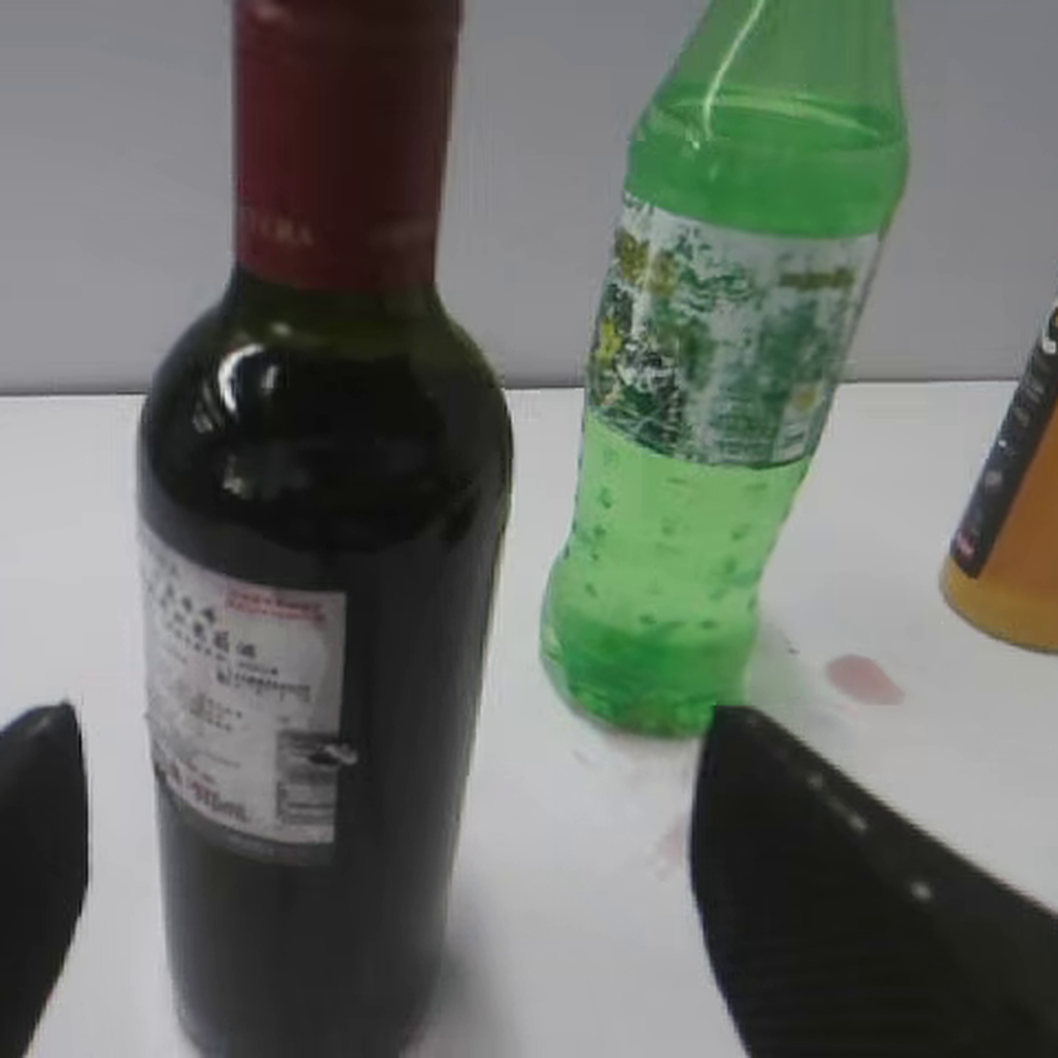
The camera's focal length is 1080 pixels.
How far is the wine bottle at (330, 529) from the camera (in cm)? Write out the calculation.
Physical size: about 5.3 cm
Opposite edges: (139, 529), (503, 529)
Size in pixels = 503 - 139 = 364 px
Depth = focal length * physical size / size in pixels = 1080 * 5.3 / 364 = 15.7 cm
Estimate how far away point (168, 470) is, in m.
0.147
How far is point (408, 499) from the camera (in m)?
0.145
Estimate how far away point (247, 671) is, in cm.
15.6
